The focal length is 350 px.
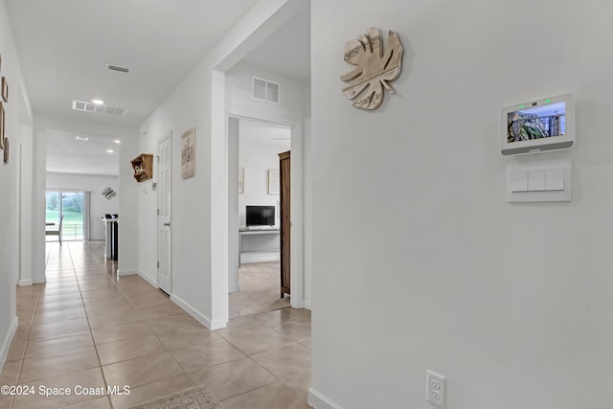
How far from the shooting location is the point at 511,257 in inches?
43.5

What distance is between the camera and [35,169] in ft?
17.1

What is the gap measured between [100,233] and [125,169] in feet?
29.9

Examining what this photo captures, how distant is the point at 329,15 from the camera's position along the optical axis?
6.07 feet

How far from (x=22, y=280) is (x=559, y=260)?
629cm

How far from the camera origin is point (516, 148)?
106 cm

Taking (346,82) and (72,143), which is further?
(72,143)

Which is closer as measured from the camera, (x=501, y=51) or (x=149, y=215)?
(x=501, y=51)

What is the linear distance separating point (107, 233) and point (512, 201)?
8.47 metres

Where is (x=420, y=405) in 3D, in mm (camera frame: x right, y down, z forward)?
(449, 789, 1377)

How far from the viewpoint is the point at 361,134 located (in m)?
1.66

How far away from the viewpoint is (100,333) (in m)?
3.07

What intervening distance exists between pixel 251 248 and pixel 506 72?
6519mm

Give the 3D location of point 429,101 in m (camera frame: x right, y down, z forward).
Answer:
(0.47, -0.40, 1.35)

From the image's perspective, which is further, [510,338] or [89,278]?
[89,278]

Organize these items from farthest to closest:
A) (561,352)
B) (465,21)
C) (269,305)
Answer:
(269,305), (465,21), (561,352)

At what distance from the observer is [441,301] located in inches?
51.4

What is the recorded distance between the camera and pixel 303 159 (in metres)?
3.89

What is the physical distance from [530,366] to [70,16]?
354 centimetres

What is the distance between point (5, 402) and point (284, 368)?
160cm

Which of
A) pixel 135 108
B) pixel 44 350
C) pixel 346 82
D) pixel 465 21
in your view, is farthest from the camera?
pixel 135 108

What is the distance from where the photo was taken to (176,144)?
165 inches

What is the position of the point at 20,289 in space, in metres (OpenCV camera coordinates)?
(-3.85, 1.15, 4.73)
